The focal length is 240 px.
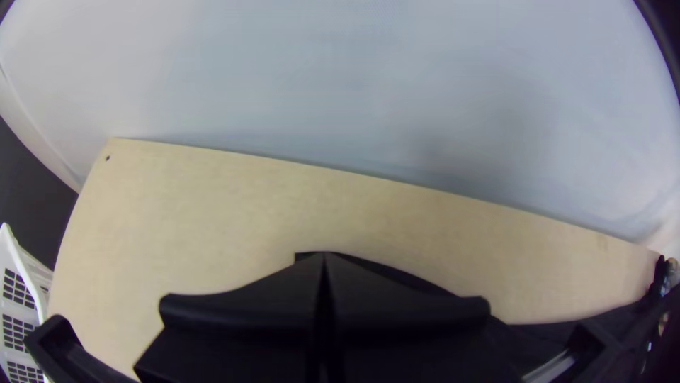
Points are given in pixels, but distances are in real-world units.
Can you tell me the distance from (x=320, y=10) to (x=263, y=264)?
14.4 cm

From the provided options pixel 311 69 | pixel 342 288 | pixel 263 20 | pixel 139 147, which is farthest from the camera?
pixel 139 147

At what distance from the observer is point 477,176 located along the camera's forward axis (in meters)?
0.17

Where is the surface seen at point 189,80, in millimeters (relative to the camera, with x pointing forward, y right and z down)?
(140, -94, -82)

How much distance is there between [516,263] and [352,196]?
0.14 m

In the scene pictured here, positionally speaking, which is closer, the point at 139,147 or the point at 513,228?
the point at 513,228

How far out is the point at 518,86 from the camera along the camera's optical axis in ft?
0.33

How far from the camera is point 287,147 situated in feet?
0.61

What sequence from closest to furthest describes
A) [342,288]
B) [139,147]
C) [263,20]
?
1. [342,288]
2. [263,20]
3. [139,147]

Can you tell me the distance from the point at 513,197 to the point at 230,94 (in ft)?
0.82

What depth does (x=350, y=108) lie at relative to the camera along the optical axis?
0.15 metres

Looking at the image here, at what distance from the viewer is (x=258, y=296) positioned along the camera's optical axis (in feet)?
0.17

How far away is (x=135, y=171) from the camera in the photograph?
0.17 metres

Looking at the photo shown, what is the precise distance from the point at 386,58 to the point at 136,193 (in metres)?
0.21

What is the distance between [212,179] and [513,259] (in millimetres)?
233

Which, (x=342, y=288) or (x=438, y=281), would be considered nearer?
(x=342, y=288)

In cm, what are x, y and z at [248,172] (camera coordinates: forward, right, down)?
(17.1, -5.3, -1.7)

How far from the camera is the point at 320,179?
0.17 meters

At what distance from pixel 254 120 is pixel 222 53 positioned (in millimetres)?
57

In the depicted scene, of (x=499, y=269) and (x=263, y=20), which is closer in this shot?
(x=263, y=20)

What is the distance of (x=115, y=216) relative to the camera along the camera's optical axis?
155 mm

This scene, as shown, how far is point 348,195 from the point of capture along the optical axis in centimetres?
16.1

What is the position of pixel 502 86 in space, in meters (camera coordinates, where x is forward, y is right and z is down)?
(0.104, 0.106, -0.065)
